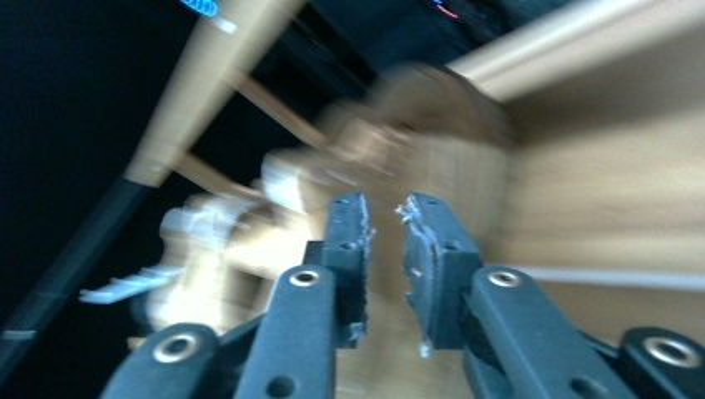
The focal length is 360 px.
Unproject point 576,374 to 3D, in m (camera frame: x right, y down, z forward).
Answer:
(0.032, 0.025, 0.051)

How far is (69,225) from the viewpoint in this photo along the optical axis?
38.36 inches

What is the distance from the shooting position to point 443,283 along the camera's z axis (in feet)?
0.271

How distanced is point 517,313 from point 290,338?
4.0 cm

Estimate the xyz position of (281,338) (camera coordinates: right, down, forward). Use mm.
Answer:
(-11, 23, 59)

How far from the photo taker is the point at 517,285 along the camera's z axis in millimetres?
72

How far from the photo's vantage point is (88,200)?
3.251 feet

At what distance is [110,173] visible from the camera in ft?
3.313

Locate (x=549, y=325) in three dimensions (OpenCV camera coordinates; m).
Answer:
(0.034, 0.021, 0.061)

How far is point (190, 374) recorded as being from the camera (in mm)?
53

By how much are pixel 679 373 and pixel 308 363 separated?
0.055 m

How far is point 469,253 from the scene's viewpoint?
8.1 centimetres

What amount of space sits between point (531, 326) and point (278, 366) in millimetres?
42

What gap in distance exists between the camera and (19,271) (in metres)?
0.929

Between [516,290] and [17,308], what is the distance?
1.274m

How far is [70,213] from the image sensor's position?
3.197ft
